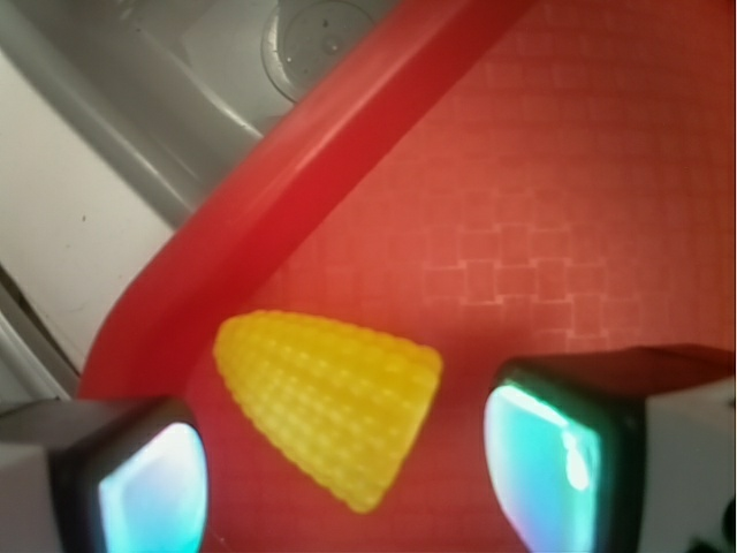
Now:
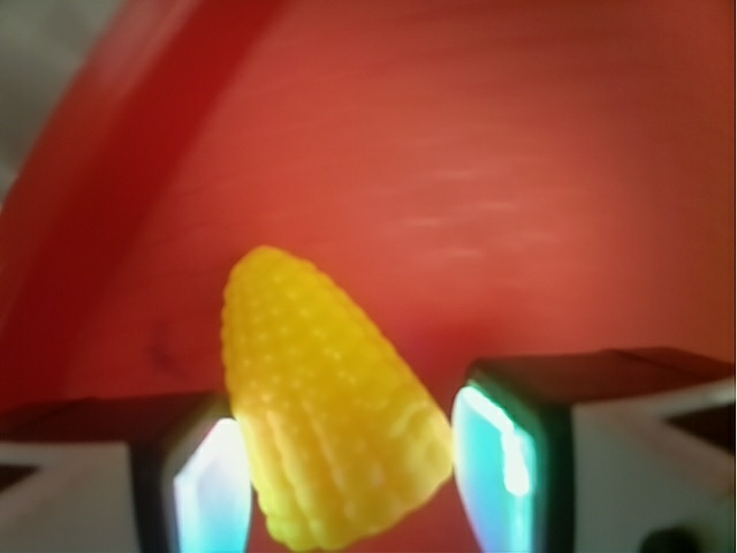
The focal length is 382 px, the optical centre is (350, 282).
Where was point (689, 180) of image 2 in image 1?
out of view
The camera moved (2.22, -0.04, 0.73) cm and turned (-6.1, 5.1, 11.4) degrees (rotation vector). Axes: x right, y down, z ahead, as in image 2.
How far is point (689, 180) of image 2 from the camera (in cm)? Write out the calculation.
Same point in image 1: out of view, so can't triangulate
Depth ≈ 9.1 cm
